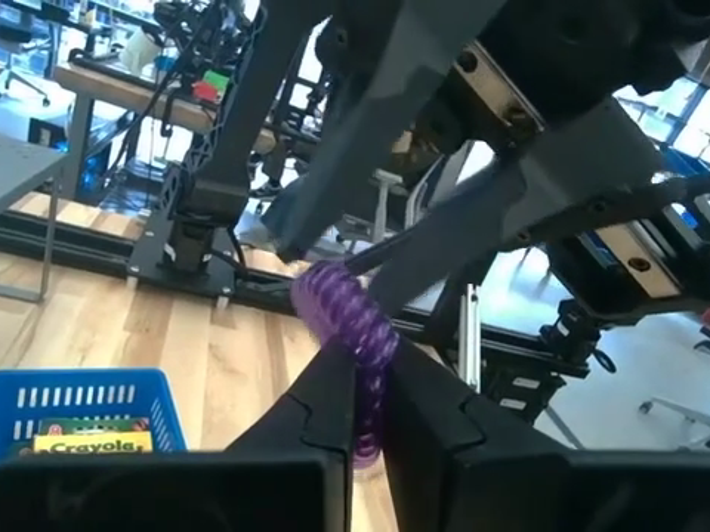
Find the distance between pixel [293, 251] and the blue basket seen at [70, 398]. About 30.3cm apart.
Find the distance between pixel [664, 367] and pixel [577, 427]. About 179.0cm apart.
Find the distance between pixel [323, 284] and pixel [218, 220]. About 48.2cm apart.
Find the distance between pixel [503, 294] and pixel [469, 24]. About 348.2cm apart.
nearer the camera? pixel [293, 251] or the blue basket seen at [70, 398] Looks like pixel [293, 251].
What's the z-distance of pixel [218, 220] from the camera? Maybe 55.6cm.
